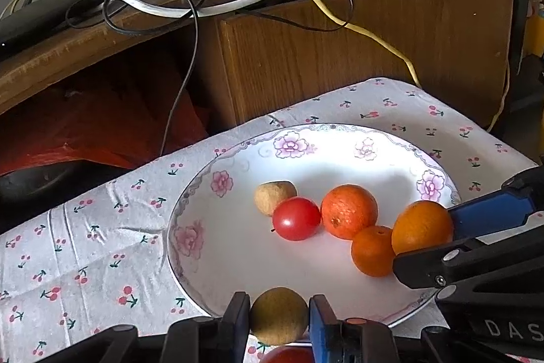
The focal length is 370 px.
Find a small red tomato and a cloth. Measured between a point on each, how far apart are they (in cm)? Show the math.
Small red tomato: pixel (297, 217), depth: about 22.7 cm
Cloth: pixel (88, 266), depth: about 25.1 cm
Difference in the image plane: about 16.0 cm
Depth difference = 25.1 - 22.7 = 2.4 cm
Distance = sqrt(difference in the image plane^2 + depth difference^2) = sqrt(16.0^2 + 2.4^2) = 16.2 cm
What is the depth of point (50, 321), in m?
0.22
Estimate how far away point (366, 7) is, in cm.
33.3
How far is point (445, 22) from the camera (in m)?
0.38
